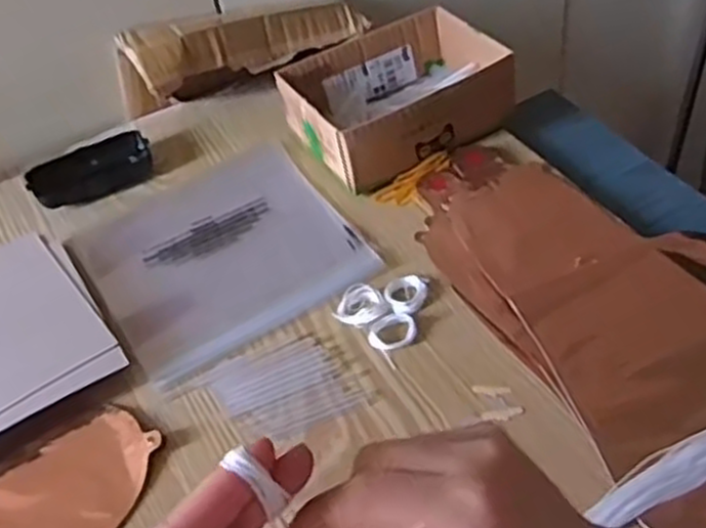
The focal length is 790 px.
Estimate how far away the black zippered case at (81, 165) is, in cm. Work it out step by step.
Opposite edges: (31, 193), (151, 149)
Real size ≈ 11.7 cm
Apparent size = √((151 − 31)² + (193 − 149)²) = 128 px
Depth = focal length × real size / apparent size = 790 × 11.7 / 128 = 72.2 cm
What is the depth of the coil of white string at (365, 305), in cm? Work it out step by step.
Opposite edges: (345, 291), (387, 314)
Real size ≈ 3.7 cm
Apparent size = √((387 − 345)² + (314 − 291)²) = 48 px
Depth = focal length × real size / apparent size = 790 × 3.7 / 48 = 60.9 cm
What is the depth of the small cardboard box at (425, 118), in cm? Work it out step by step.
Opposite edges: (301, 142), (511, 51)
Real size ≈ 21.0 cm
Apparent size = √((511 − 301)² + (142 − 51)²) = 229 px
Depth = focal length × real size / apparent size = 790 × 21.0 / 229 = 72.4 cm
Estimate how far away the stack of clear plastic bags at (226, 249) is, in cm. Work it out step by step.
Opposite edges: (108, 319), (329, 202)
Real size ≈ 21.1 cm
Apparent size = √((329 − 108)² + (319 − 202)²) = 250 px
Depth = focal length × real size / apparent size = 790 × 21.1 / 250 = 66.7 cm
